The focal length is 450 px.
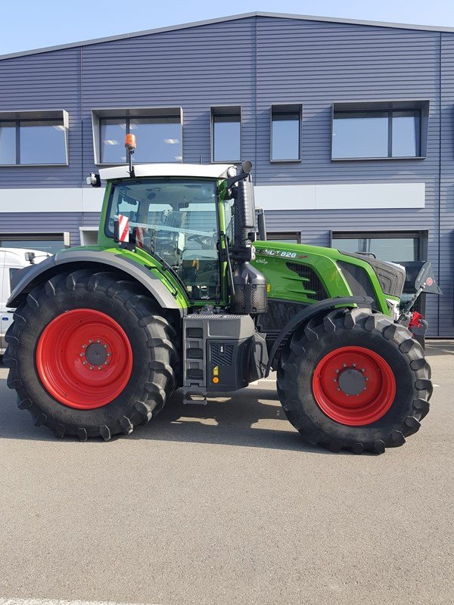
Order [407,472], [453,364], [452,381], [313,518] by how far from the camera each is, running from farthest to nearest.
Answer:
[453,364]
[452,381]
[407,472]
[313,518]

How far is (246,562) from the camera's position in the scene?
7.48 feet

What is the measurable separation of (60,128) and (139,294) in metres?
10.3

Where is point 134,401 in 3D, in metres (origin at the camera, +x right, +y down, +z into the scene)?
(-0.82, 0.87, 3.93)

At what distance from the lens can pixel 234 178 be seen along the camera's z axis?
13.3 feet

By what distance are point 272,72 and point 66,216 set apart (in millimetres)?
6732

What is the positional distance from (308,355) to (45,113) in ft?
38.3

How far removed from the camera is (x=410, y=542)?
246 centimetres

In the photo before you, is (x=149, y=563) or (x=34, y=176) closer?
(x=149, y=563)

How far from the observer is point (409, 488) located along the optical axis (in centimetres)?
309

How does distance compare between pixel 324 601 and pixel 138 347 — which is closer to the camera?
pixel 324 601

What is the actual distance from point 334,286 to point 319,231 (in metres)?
7.87

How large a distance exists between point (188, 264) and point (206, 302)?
0.42 meters

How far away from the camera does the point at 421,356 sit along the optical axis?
144 inches

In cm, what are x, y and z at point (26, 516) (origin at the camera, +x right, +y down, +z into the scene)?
(-122, 131, 271)

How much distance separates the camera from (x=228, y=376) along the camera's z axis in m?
3.97

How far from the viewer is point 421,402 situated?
3.59 meters

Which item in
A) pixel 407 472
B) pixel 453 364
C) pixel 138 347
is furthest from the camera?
pixel 453 364

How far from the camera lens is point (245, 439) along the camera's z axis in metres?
4.04

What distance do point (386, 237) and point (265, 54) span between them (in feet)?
19.2

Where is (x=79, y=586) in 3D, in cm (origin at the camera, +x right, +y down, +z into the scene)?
(-70, 135, 211)

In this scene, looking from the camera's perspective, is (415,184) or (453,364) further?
(415,184)

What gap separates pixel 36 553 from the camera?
7.72ft
